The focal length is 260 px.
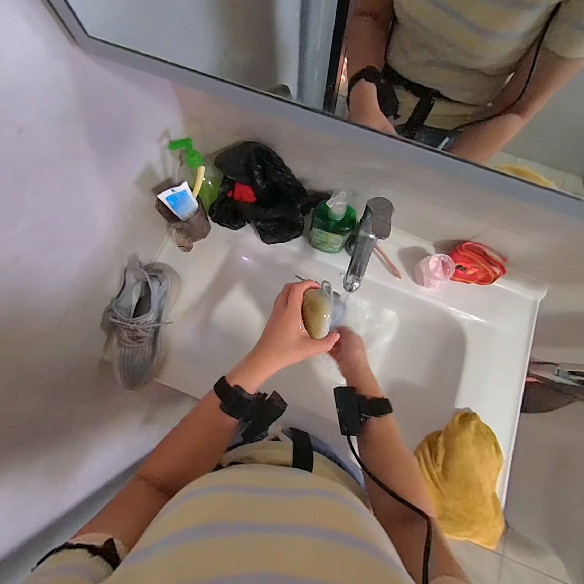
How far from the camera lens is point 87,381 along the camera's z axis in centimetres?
51.5

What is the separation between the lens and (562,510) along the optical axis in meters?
0.912

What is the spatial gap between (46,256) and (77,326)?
0.145 metres

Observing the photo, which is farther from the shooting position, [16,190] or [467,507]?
[467,507]

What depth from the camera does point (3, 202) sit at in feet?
0.884

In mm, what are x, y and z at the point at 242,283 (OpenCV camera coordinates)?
(-121, -20, 627)

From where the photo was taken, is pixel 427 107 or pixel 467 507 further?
pixel 427 107

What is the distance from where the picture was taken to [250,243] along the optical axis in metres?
0.617

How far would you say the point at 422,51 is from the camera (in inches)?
18.23

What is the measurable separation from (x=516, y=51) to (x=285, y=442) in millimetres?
728

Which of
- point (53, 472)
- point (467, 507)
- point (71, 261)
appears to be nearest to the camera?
point (71, 261)

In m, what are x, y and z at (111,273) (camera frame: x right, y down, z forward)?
(-0.320, -0.033, 0.455)

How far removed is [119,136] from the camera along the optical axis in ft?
1.225

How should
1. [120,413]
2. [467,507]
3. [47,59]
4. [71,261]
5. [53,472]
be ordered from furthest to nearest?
[120,413], [53,472], [467,507], [71,261], [47,59]

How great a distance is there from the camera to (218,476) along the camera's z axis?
0.833 feet

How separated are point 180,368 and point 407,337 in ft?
1.652

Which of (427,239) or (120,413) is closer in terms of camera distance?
(427,239)

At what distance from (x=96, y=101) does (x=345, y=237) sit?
0.414 m

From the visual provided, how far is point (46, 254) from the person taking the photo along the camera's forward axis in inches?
13.09

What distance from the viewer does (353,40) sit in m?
0.528

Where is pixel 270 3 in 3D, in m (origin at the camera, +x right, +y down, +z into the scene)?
(-0.054, -0.708, 0.629)

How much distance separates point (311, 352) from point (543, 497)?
52.16 inches

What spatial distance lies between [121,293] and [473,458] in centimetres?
69.4
